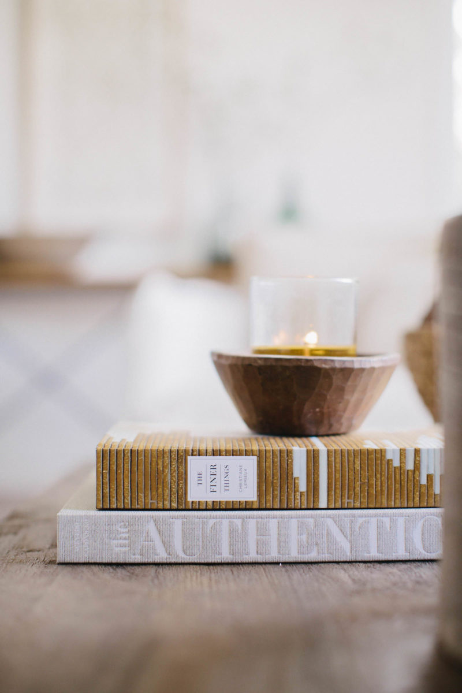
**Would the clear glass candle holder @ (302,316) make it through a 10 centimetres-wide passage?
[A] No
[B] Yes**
B

